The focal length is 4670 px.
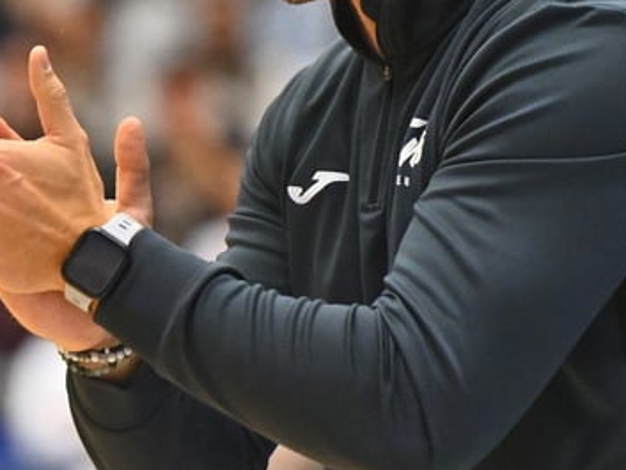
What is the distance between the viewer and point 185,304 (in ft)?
15.6

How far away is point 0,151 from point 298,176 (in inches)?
40.0

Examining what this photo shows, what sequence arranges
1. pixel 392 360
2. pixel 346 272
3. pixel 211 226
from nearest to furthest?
pixel 392 360
pixel 346 272
pixel 211 226

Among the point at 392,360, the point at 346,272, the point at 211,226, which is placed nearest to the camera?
the point at 392,360

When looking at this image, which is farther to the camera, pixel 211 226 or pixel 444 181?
pixel 211 226

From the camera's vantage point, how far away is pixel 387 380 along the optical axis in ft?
15.1

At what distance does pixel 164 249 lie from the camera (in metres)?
4.86

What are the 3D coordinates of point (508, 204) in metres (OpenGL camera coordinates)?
(0.20, 0.03, -4.76)

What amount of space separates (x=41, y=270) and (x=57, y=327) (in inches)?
18.0

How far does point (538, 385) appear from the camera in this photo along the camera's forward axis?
15.4 feet

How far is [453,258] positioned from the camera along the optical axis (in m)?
4.71

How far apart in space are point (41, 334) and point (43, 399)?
40.0 feet

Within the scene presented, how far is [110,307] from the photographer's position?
191 inches

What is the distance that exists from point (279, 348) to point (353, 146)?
1010mm

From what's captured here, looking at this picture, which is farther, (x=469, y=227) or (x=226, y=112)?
(x=226, y=112)

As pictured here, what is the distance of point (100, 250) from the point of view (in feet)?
15.9

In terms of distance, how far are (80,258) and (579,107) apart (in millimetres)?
542

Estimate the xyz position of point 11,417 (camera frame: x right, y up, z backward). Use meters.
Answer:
(-1.17, -0.71, -18.06)

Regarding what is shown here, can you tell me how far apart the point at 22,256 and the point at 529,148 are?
0.54 m

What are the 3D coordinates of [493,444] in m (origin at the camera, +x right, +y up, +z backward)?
(0.18, -0.21, -4.66)

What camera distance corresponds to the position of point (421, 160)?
206 inches

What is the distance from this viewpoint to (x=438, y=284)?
4.68 metres
